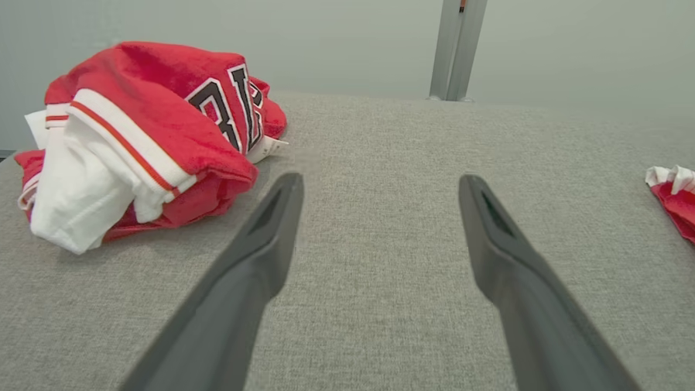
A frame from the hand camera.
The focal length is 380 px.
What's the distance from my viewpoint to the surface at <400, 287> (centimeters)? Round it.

22 centimeters

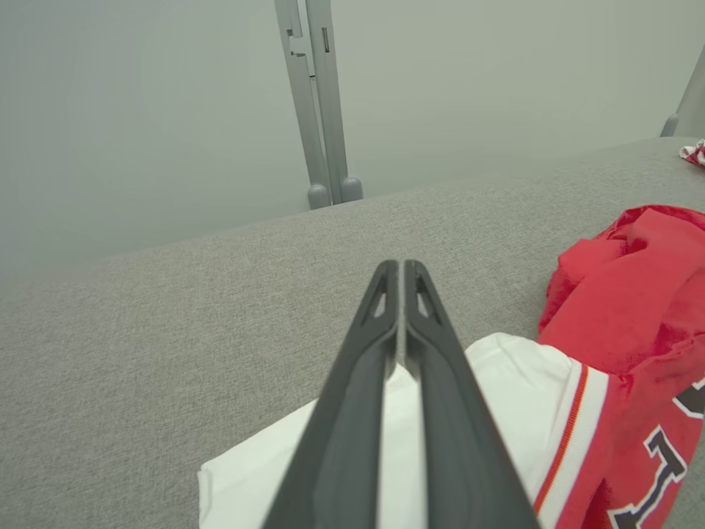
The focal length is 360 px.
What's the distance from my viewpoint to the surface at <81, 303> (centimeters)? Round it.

32 centimeters

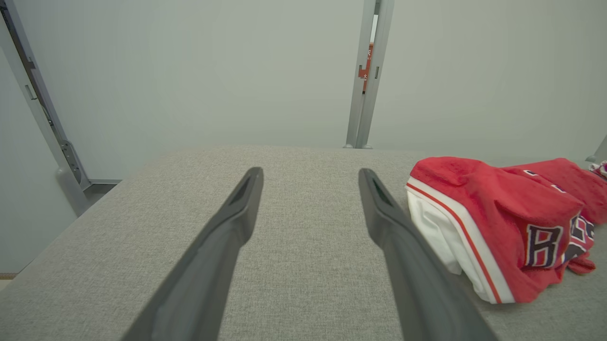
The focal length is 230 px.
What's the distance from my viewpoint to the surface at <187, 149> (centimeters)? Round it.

48 centimeters

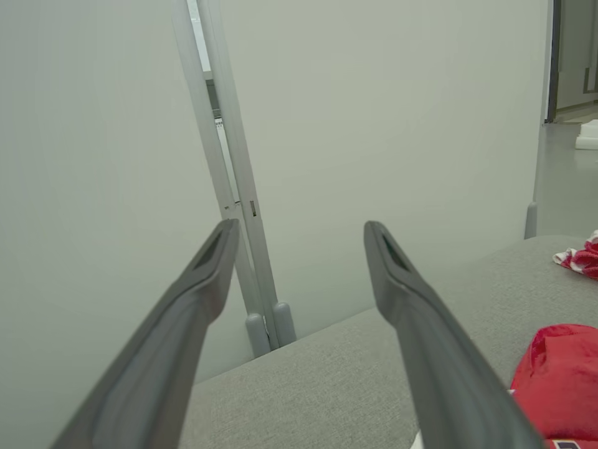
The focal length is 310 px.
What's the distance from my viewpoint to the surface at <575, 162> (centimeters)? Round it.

234 centimeters

